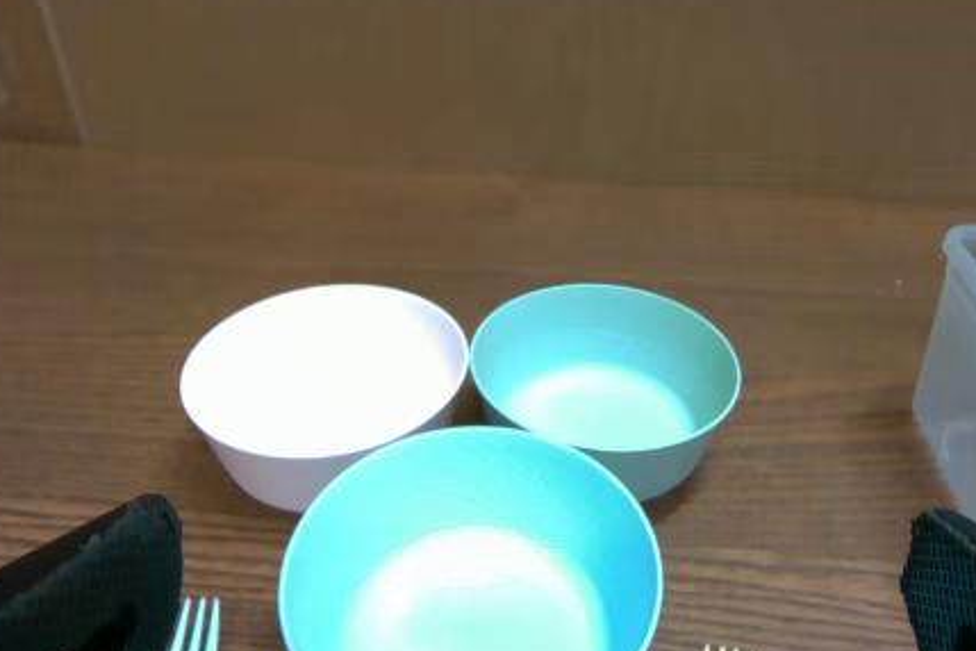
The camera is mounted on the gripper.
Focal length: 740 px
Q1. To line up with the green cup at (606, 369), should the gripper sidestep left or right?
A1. right

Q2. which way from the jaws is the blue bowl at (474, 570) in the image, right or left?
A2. left

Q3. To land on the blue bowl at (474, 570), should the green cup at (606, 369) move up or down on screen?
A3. down

